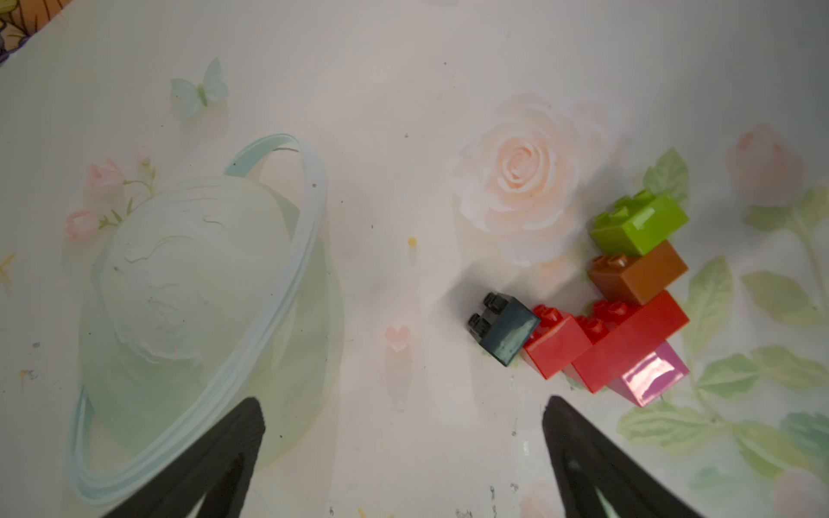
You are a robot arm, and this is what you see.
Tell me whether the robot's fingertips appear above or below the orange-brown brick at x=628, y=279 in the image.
The robot's fingertips appear below the orange-brown brick at x=628, y=279 in the image.

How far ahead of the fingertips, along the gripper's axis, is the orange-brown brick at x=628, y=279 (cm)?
I'd say 7.5 cm.

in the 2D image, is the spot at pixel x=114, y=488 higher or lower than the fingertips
The spot at pixel x=114, y=488 is lower in the 2D image.

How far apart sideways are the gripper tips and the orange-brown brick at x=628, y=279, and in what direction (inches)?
Just about 4.9 in to the right.

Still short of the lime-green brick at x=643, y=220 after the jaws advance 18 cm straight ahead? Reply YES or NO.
NO

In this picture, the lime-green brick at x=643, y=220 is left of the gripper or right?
From what I can see, right.

